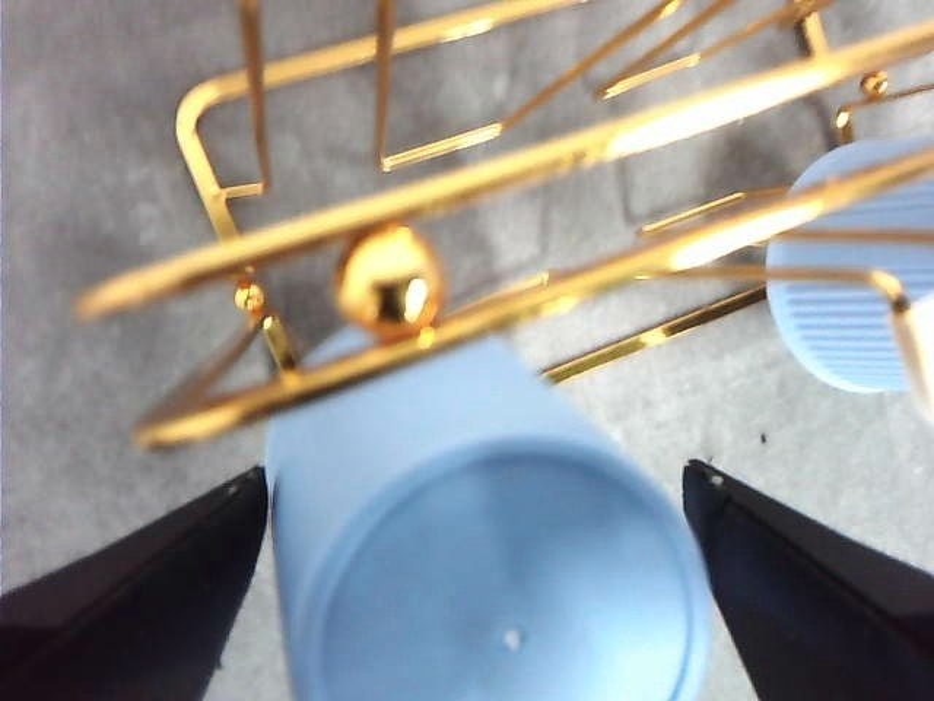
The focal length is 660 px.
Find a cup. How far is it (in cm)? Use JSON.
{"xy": [482, 570], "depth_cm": 9.5}
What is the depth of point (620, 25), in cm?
24.3
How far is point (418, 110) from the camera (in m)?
0.228
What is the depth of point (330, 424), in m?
0.128
